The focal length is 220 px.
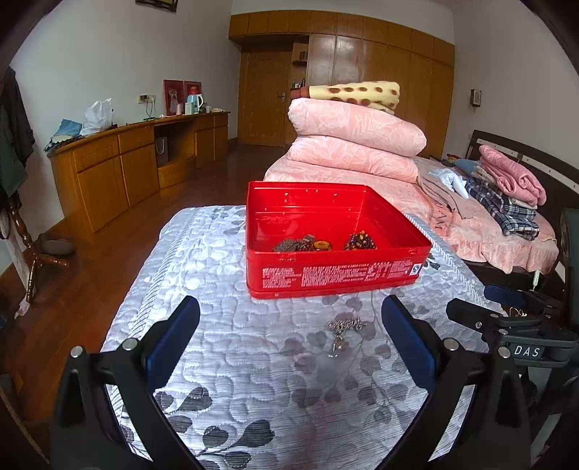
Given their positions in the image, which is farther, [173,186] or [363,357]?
[173,186]

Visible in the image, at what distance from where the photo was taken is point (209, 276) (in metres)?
0.276

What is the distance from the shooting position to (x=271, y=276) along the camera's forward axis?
23.5cm

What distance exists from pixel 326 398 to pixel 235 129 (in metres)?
4.287

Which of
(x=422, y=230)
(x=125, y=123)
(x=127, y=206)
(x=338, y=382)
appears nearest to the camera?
(x=338, y=382)

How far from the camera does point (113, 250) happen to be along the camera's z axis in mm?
989

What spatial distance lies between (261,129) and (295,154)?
3195 mm

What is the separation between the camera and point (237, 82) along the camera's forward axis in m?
3.286

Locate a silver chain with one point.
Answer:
[341,328]

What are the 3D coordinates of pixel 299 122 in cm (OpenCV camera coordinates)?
(3.6, -51.6, 90.3)

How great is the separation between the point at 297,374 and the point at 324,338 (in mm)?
51

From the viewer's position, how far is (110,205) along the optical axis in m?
1.116

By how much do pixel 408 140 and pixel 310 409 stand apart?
3.391 ft

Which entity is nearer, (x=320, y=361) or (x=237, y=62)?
(x=320, y=361)

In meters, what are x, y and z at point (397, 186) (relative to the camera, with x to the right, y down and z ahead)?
(0.468, -0.229, 0.890)

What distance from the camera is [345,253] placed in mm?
234

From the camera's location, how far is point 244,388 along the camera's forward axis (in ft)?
0.521

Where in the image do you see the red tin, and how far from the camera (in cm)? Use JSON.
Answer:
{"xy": [337, 278], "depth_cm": 25.2}

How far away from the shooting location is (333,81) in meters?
2.663
